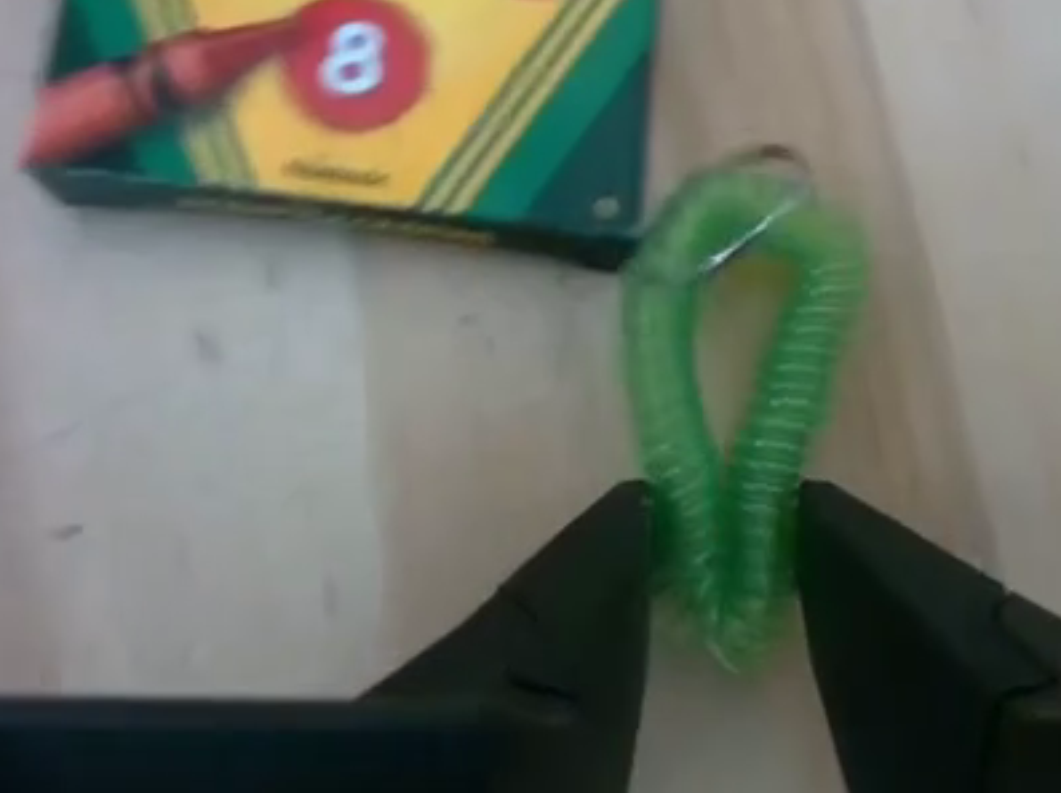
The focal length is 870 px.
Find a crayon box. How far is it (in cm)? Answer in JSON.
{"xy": [354, 22], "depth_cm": 10.0}
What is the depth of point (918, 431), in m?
0.116
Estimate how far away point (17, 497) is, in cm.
9.6
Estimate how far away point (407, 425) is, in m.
0.105
